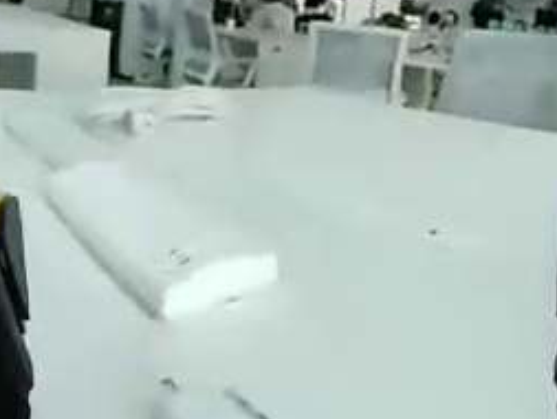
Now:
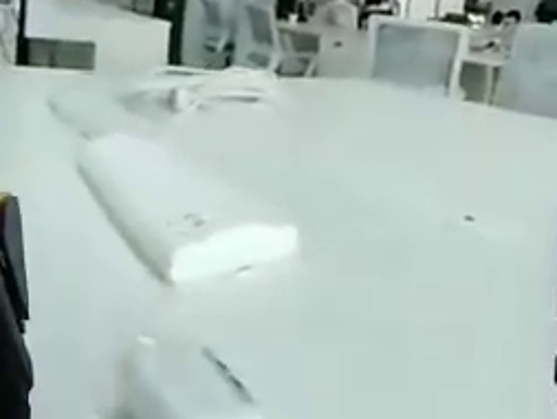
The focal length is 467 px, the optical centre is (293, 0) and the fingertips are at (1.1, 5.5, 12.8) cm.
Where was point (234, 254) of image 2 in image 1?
[221, 286]
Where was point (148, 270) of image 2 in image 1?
[138, 305]
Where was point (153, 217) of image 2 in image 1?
[137, 255]
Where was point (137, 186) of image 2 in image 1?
[114, 221]
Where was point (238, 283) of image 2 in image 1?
[229, 314]
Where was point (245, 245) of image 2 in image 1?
[230, 277]
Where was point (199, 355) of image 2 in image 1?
[221, 395]
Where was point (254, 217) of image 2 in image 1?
[235, 247]
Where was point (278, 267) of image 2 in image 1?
[264, 296]
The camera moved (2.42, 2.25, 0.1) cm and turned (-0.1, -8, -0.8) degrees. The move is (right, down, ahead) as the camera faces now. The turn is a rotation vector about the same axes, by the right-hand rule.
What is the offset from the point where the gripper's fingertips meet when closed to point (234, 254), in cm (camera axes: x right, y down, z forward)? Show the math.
Same point in image 1: (221, 286)
Lens distortion: too large to triangulate
Depth by eye ≈ 25.0 cm
Right of the camera ≈ -3.6 cm
Down from the camera ≈ 15.3 cm
From the fingertips = (right, down, depth) − fingertips = (-3.6, 15.3, 25.0) − (1.1, 5.5, 12.8) = (-4.7, 9.8, 12.2) cm
Is that point where the fingertips would close? no
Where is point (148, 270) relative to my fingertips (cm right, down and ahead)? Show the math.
Same point in image 1: (138, 305)
Lens distortion: too large to triangulate
Depth by eye ≈ 23.8 cm
Right of the camera ≈ -8.7 cm
Down from the camera ≈ 16.2 cm
From the fingertips = (right, down, depth) − fingertips = (-8.7, 16.2, 23.8) − (1.1, 5.5, 12.8) = (-9.8, 10.7, 11.0) cm
Is that point where the fingertips would close? no
